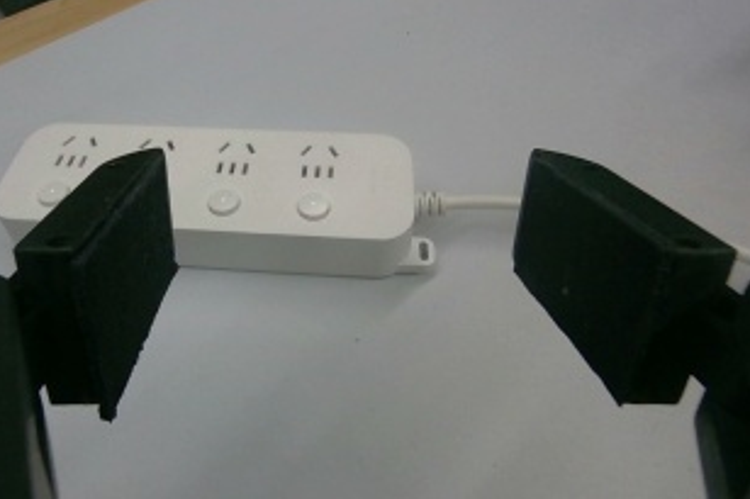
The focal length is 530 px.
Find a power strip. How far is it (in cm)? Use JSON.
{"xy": [254, 200], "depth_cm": 24.7}
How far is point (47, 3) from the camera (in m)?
0.468
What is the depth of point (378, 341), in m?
0.231
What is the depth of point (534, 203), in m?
0.102
